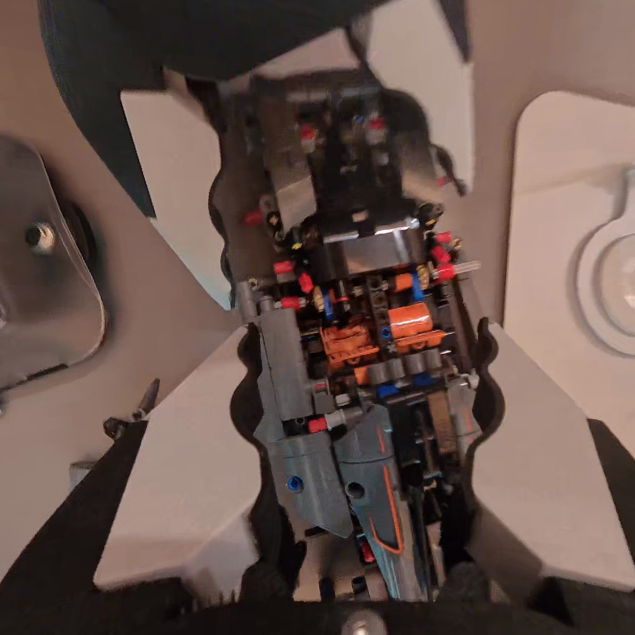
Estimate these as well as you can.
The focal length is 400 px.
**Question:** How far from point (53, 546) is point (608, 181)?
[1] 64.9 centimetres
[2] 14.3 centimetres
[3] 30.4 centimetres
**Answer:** 3

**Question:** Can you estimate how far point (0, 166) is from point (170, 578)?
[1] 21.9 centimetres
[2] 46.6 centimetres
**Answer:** 1

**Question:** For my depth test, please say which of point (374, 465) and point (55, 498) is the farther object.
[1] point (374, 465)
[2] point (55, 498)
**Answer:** 2

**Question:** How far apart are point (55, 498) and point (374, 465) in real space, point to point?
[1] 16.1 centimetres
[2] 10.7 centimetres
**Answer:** 1

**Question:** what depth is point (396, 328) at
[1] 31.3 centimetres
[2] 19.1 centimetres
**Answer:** 2

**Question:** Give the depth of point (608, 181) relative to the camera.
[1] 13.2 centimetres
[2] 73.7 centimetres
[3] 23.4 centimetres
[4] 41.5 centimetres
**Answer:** 3

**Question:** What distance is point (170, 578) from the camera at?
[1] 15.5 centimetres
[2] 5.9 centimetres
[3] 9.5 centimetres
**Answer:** 2

